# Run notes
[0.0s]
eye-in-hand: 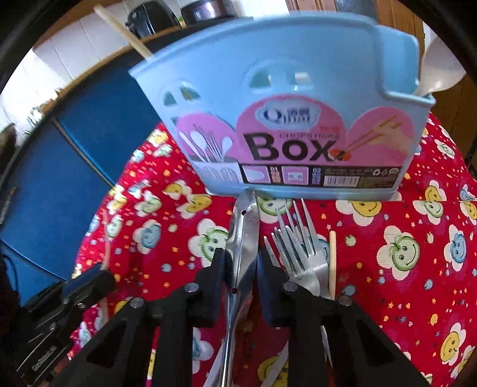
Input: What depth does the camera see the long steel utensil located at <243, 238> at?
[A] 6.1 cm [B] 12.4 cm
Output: B
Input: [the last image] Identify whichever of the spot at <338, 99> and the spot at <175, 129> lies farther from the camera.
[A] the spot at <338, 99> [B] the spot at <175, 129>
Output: B
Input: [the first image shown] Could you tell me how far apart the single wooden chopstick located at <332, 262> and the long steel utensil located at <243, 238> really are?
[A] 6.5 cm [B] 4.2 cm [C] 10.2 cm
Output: A
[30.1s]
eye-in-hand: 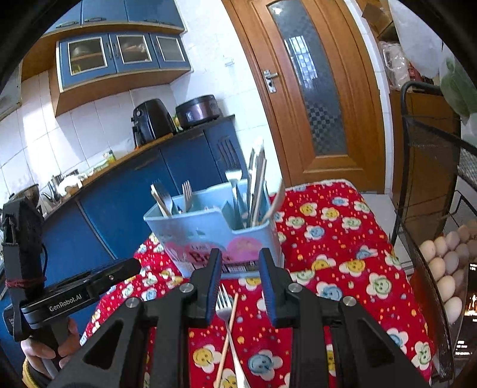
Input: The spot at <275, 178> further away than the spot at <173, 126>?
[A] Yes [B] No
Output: A
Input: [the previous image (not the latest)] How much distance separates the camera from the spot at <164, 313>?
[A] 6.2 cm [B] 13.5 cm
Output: A
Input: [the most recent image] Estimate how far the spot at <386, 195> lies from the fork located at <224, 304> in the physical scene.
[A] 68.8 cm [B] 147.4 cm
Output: B
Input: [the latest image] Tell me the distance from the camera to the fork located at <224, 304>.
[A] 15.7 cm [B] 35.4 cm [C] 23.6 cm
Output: C
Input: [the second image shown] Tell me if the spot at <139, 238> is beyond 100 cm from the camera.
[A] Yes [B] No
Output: B
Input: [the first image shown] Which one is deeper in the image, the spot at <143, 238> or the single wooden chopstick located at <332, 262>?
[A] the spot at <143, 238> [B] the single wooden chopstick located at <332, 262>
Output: A
